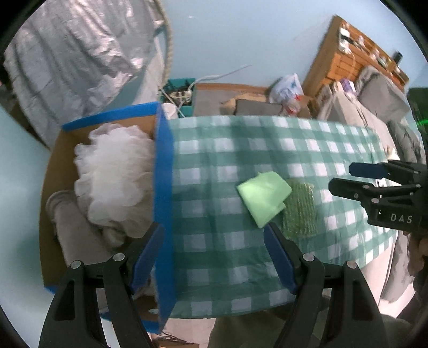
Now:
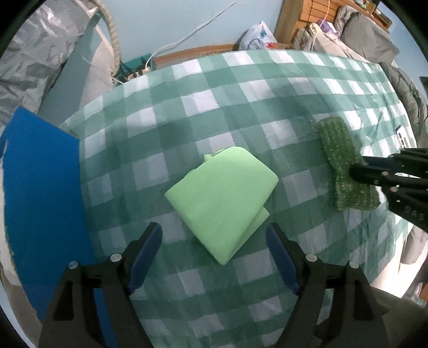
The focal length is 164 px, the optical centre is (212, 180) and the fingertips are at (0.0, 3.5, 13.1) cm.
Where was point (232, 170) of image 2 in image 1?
[271, 182]
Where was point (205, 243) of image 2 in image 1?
[253, 215]
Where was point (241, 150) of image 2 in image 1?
[276, 173]
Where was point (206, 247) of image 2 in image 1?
[253, 217]
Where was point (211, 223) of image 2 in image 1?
[259, 205]
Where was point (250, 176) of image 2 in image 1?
[280, 186]
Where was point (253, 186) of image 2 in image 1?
[280, 191]
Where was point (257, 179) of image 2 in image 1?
[283, 188]
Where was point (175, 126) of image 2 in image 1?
[244, 154]
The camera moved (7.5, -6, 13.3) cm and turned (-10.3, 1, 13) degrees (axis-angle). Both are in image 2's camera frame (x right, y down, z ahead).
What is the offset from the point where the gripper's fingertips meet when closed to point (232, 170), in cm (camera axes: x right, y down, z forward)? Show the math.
In image 1: (271, 182)
Lens distortion: too large to triangulate
Depth: about 13.9 cm
Right of the camera = (x - centre x) * depth / focal length = (232 - 212) * 13.9 / 164 = 1.7 cm
Down from the camera = (y - centre y) * depth / focal length = (170 - 180) * 13.9 / 164 = -0.8 cm
From the fingertips = (right, down, depth) - fingertips = (1.7, -0.8, 13.9) - (0.0, 3.5, 13.1) = (1.7, -4.3, 0.8) cm
Between the fingers? no
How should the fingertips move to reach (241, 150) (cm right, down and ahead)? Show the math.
In image 1: (276, 173)
Lens distortion: too large to triangulate
Depth: about 14.7 cm
Right of the camera = (x - centre x) * depth / focal length = (241 - 212) * 14.7 / 164 = 2.6 cm
Down from the camera = (y - centre y) * depth / focal length = (150 - 180) * 14.7 / 164 = -2.7 cm
From the fingertips = (right, down, depth) - fingertips = (2.6, -2.7, 14.7) - (0.0, 3.5, 13.1) = (2.6, -6.2, 1.6) cm
Between the fingers? no
